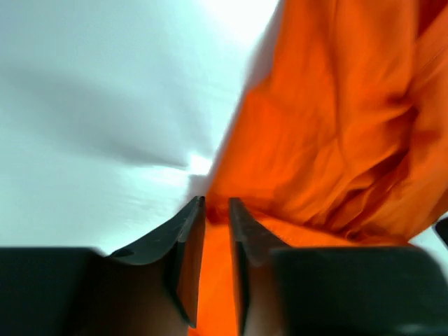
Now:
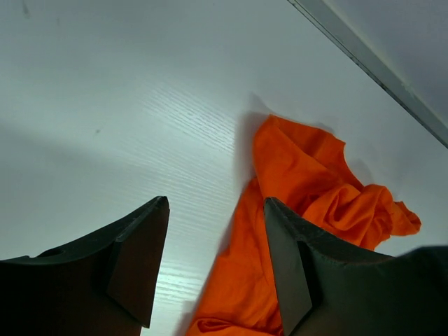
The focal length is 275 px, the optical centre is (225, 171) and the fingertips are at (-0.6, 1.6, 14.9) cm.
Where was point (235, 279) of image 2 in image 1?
[280, 140]
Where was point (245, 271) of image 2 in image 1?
[301, 126]
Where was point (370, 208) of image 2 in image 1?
out of view
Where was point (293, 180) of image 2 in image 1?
out of view
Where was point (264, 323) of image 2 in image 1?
[323, 218]
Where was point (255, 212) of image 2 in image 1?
out of view
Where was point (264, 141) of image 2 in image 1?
out of view
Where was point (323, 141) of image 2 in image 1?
out of view
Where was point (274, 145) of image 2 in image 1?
out of view
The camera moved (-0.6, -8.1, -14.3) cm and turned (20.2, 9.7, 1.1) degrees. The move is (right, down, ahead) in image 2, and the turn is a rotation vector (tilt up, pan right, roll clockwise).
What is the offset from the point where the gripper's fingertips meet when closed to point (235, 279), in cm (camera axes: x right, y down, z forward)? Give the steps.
Match in image 1: (280, 140)
Lens distortion: small
Corrected for the turn = (280, 140) rotated by (-20.2, -9.7, -1.1) degrees = (233, 238)
Disparity in y = 238 − 279 = -41 px
Pixels from centre = 238 − 171 = 67 px
Depth = (focal length × move down − pixels from centre × move ahead) ÷ disparity = (275 × (-8.1) − 67 × (-14.3)) ÷ (-41) = (-2227.5 − (-958.1)) ÷ (-41) = -1269.4 ÷ (-41) = 31.0 cm
Right of the camera = (x − centre x) × depth ÷ focal length = (235 − 225) × 31.0 ÷ 275 = 1.1 cm
Down from the camera = (y − centre y) × depth ÷ focal length = (279 − 171) × 31.0 ÷ 275 = 12.2 cm
Offset = (right, down, depth) − fingertips = (1.1, 12.2, 31.0) − (-0.6, 1.6, 14.9) = (1.7, 10.6, 16.1) cm
Would the fingertips close on that exact spot? no
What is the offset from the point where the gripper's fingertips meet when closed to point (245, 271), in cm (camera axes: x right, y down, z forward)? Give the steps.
Match in image 1: (301, 126)
Lens distortion: small
Corrected for the turn = (301, 126) rotated by (-20.2, -9.7, -1.1) degrees = (253, 223)
Disparity in y = 223 − 271 = -48 px
Pixels from centre = 223 − 171 = 52 px
Depth = (focal length × move down − pixels from centre × move ahead) ÷ disparity = (275 × (-8.1) − 52 × (-14.3)) ÷ (-48) = (-2227.5 − (-743.6)) ÷ (-48) = -1483.9 ÷ (-48) = 30.9 cm
Right of the camera = (x − centre x) × depth ÷ focal length = (245 − 225) × 30.9 ÷ 275 = 2.2 cm
Down from the camera = (y − centre y) × depth ÷ focal length = (271 − 171) × 30.9 ÷ 275 = 11.2 cm
Offset = (right, down, depth) − fingertips = (2.2, 11.2, 30.9) − (-0.6, 1.6, 14.9) = (2.8, 9.6, 16.0) cm
Would the fingertips close on that exact spot? no
